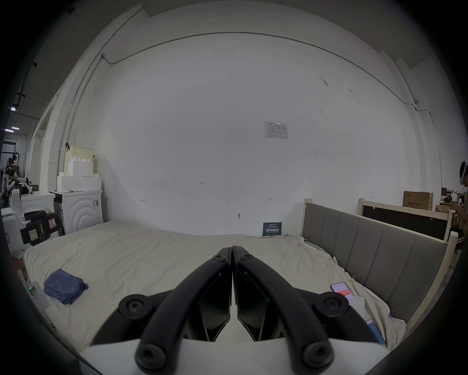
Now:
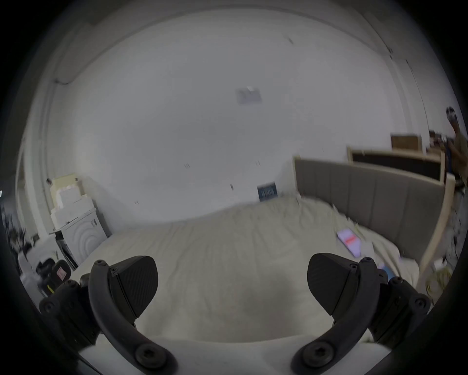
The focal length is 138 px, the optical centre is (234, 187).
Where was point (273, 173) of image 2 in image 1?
[283, 213]
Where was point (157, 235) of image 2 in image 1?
[153, 239]
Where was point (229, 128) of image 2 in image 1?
[251, 158]
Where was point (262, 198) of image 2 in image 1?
[265, 234]
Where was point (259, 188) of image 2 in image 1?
[265, 225]
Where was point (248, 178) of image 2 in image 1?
[257, 212]
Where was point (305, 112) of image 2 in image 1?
[326, 160]
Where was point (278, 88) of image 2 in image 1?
[307, 131]
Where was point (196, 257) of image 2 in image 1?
[185, 272]
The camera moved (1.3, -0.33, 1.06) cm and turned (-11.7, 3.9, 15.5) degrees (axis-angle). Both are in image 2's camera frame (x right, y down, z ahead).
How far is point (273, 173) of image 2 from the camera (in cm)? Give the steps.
Same point in image 1: (283, 213)
Lens distortion: small
Corrected for the turn = (283, 213) rotated by (11.7, -3.9, -15.5) degrees = (274, 172)
Parallax in x = 274 - 273 = 1 px, too small to triangulate
Depth ~ 123.5 cm
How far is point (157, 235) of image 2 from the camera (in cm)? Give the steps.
Same point in image 1: (153, 239)
Lens distortion: too large to triangulate
Depth ~ 93.3 cm
